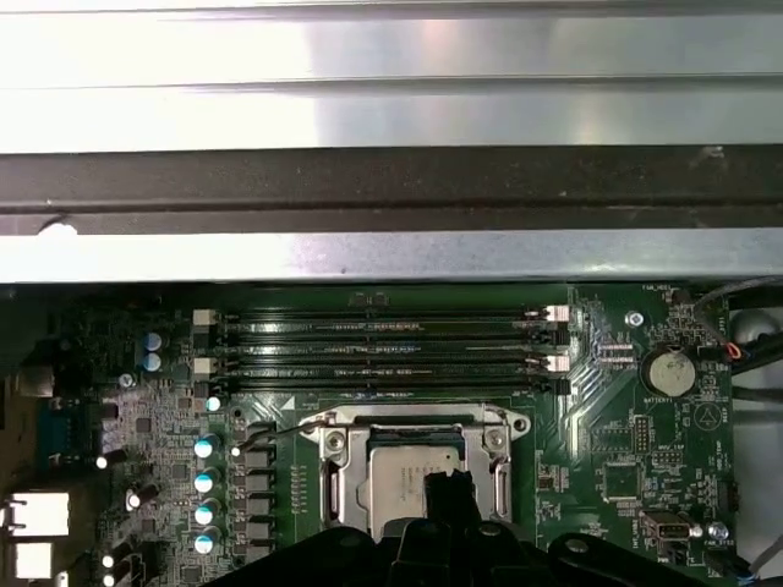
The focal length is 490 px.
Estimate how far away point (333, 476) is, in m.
0.212
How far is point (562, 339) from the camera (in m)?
0.199
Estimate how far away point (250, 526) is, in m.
0.209
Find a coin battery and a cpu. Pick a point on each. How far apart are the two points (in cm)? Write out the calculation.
Coin battery: pixel (664, 372), depth ≈ 21.0 cm
Cpu: pixel (395, 483), depth ≈ 20.8 cm
Offset across the image ≈ 12.7 cm
Depth offset = 21.0 − 20.8 = 0.2 cm
Total distance = √(offset across the image² + depth offset²) = √(12.7² + 0.2²) = 12.7 cm
